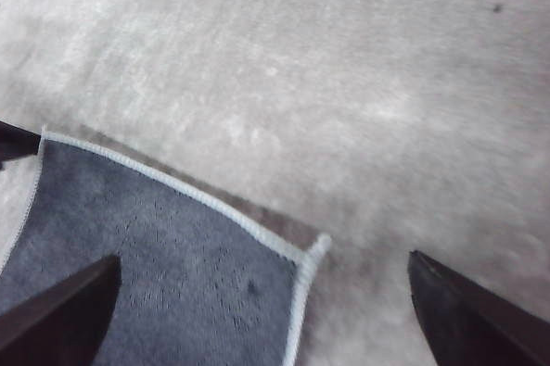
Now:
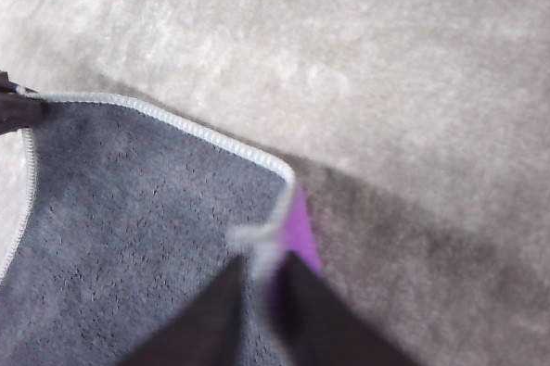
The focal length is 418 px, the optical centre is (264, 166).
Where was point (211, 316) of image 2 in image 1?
on the gripper
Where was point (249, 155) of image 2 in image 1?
[204, 199]
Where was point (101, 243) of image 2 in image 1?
[78, 271]
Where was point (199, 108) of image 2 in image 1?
[167, 157]
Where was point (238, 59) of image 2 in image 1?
[199, 120]
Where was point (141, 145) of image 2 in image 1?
[116, 187]
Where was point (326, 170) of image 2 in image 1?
[262, 209]
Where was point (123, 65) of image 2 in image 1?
[103, 118]
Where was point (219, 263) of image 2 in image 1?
[179, 284]
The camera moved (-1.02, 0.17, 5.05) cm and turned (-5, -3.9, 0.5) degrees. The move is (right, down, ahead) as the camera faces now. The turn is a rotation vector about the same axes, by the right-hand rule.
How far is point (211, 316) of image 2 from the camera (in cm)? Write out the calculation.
In image 1: it moves with the camera, so can't triangulate
Depth ≈ 8.6 cm
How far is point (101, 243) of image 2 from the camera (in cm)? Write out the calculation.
In image 1: (78, 271)
Lens distortion: small
With the camera's turn undone = (78, 271) rotated by (5, 3.9, -0.5) degrees = (115, 232)
Parallax in x = 115 − 101 = 14 px
Pixels from centre = 115 − 264 = -149 px
Depth = (focal length × move right − pixels from centre × move ahead) ÷ parallax = (418 × (-1.02) − (-149) × 5.05) ÷ 14 = (-426.36 − (-752.45)) ÷ 14 = 326.09 ÷ 14 = 23.3 cm
